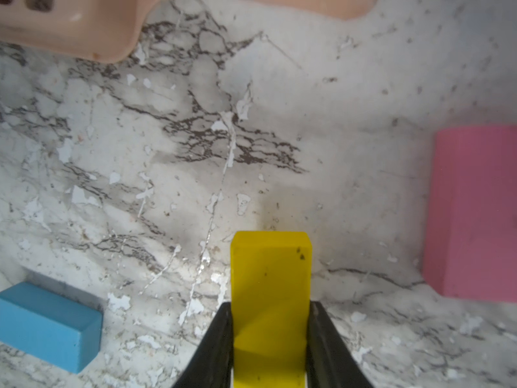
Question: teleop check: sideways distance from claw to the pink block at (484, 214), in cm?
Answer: Right: 7.8 centimeters.

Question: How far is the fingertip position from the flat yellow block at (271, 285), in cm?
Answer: 2.4 centimeters.

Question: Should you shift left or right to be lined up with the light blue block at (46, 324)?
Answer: Left.

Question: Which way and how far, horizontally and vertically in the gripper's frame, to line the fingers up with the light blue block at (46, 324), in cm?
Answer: Left: 12.1 centimeters, down: 2.6 centimeters.

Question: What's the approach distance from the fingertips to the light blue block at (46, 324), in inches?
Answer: 0.5 inches.

